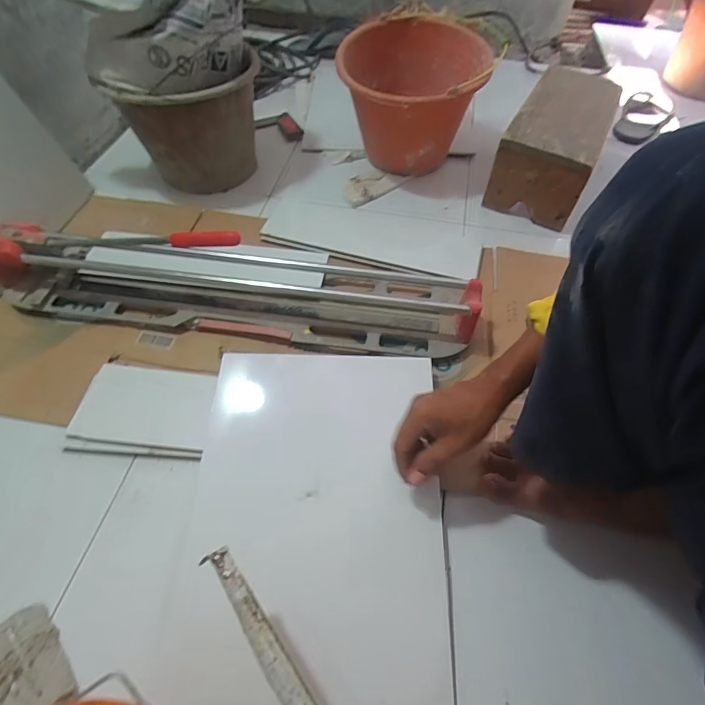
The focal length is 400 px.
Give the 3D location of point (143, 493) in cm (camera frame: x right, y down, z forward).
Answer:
(-26.1, 17.7, 52.2)

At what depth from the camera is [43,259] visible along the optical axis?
62.8cm

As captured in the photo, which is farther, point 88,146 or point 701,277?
point 88,146

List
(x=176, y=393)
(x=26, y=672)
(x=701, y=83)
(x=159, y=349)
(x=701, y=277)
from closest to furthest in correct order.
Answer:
1. (x=701, y=277)
2. (x=26, y=672)
3. (x=176, y=393)
4. (x=159, y=349)
5. (x=701, y=83)

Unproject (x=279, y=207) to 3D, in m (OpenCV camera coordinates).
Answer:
(-0.146, -0.295, 0.823)

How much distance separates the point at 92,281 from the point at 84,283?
1.3 centimetres

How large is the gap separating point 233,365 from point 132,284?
25.4 centimetres

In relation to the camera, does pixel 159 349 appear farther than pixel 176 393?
Yes

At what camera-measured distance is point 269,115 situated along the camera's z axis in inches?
40.22

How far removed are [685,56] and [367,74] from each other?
3.137 feet

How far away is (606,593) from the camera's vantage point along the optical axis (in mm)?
448

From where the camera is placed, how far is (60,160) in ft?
2.595

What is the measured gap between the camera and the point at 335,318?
63.5 cm

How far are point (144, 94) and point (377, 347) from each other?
555mm

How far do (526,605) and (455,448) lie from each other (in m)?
0.214

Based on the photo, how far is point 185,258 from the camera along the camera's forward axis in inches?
24.77

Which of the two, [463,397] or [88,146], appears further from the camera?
[88,146]

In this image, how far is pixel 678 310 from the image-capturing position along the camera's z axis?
191mm

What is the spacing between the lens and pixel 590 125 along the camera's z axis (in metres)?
0.735

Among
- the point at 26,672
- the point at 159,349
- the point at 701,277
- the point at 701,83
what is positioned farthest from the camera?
the point at 701,83

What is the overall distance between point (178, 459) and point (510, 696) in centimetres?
46.2

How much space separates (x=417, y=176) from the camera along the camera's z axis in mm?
873

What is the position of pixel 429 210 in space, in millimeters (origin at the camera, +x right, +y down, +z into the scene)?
(161, -294, 820)
